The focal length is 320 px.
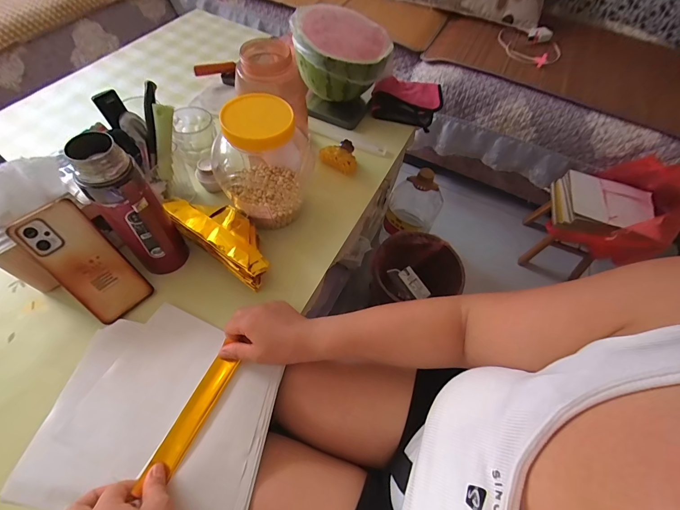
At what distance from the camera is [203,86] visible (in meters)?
0.775

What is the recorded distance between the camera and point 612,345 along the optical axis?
22.1 centimetres

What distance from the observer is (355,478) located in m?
0.407

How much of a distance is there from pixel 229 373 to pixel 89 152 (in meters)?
0.298

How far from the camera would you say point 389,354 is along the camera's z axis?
401 millimetres

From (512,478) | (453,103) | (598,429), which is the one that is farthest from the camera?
(453,103)

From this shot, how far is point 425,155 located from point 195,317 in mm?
1080

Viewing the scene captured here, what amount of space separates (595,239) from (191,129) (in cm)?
105.5

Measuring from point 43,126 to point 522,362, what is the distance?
906 mm

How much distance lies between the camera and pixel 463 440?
0.274 metres

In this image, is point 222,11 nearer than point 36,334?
No

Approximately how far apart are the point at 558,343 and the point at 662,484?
123 mm

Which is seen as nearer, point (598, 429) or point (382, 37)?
point (598, 429)

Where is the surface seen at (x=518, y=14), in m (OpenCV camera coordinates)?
(0.651, -0.875, 1.168)

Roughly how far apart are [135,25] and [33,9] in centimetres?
30.4

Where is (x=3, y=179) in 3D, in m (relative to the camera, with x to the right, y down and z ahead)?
(-0.426, -0.097, 0.407)

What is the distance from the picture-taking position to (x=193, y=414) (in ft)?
1.292

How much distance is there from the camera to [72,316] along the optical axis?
45.0cm

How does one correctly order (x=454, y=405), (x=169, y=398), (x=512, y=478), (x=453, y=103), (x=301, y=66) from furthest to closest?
1. (x=453, y=103)
2. (x=301, y=66)
3. (x=169, y=398)
4. (x=454, y=405)
5. (x=512, y=478)

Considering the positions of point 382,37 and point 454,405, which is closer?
point 454,405

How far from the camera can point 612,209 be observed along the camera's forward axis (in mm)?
965

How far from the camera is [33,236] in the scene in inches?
15.58

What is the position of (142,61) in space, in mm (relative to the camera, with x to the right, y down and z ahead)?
(-493, -484, 800)
